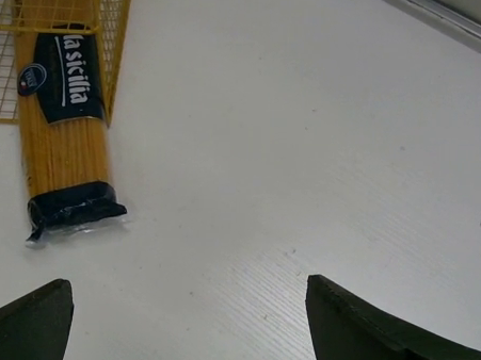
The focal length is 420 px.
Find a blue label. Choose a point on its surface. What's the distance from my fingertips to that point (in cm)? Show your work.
Where the fingertips would meet: pixel (188, 286), depth ~ 14.9 cm
Blue label: pixel (34, 75), depth ~ 35.3 cm
Ahead = object depth - fingertip depth = 35.3 - 14.9 = 20.4 cm
Right of the fingertips ~ -13.7 cm
Down from the fingertips ~ -15.2 cm
Total distance = sqrt(ahead**2 + right**2 + down**2) = sqrt(20.4**2 + (-13.7)**2 + (-15.2)**2) = 28.9 cm
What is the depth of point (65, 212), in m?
0.31
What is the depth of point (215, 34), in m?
0.41
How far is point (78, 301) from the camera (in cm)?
32.3
